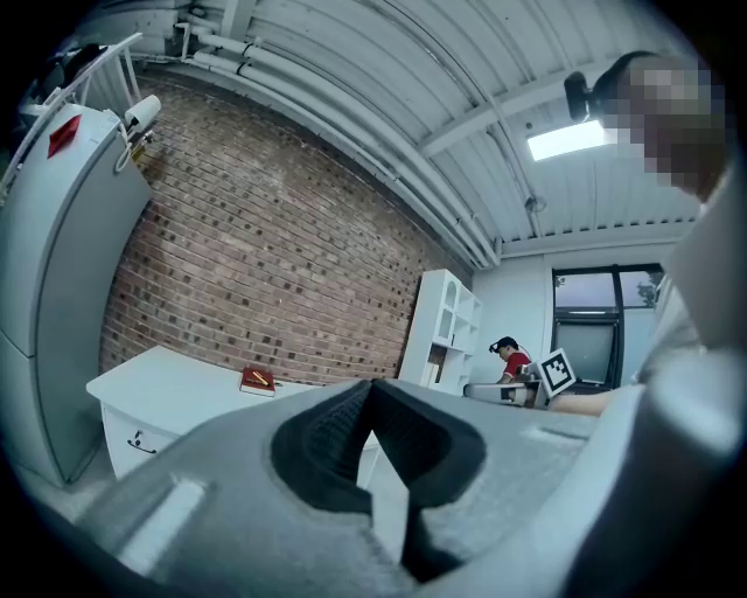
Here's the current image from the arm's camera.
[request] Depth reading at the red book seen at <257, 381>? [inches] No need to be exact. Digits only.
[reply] 30
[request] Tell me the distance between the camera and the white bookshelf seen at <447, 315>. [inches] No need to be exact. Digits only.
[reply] 62
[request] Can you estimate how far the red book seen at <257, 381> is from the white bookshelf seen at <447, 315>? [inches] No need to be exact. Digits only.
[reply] 61
